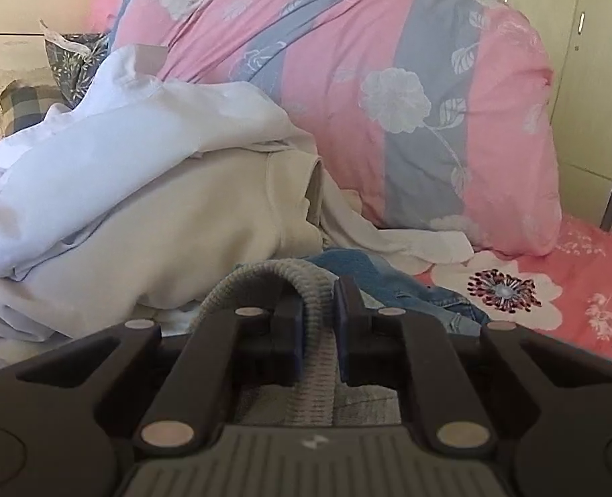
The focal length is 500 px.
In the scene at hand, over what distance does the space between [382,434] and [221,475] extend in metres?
0.023

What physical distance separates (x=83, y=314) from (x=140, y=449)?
1.206ft

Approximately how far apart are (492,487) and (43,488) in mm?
53

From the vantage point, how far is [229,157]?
0.489 metres

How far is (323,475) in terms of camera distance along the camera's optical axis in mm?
56

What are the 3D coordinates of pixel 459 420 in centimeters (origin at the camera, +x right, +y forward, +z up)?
(2.1, 6.5, -2.5)

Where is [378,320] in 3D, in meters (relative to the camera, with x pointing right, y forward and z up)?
(0.015, 0.105, -0.016)

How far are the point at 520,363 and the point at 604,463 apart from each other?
0.028 m

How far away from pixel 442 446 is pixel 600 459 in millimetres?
22

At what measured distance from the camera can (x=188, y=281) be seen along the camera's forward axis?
0.430 metres

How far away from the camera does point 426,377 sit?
77mm

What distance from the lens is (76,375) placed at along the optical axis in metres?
0.078

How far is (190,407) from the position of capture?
68mm

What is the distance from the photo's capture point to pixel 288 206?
0.520m

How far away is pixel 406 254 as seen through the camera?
0.809 meters

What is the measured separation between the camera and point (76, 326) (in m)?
0.379

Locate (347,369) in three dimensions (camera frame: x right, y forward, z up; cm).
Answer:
(0.8, 9.9, -2.5)
